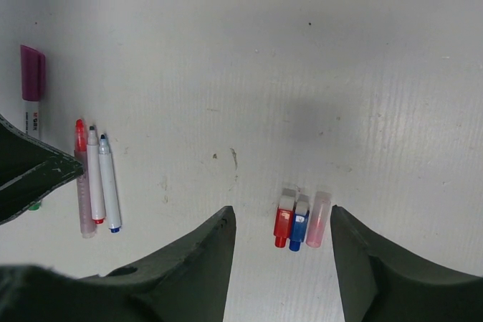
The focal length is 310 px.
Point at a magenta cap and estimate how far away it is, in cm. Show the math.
Position in the image: (31, 57)
Edges: (32, 49), (34, 100)
Apparent size = √((34 - 32)² + (100 - 49)²) = 51 px
Real size ≈ 4.0 cm
Distance from the camera = focal length × real size / apparent size = 310 × 4.0 / 51 = 24.3 cm
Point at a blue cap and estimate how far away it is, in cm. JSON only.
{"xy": [295, 244], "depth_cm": 24.8}
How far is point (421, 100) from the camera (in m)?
0.216
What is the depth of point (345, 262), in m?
0.114
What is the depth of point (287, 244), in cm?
25.9
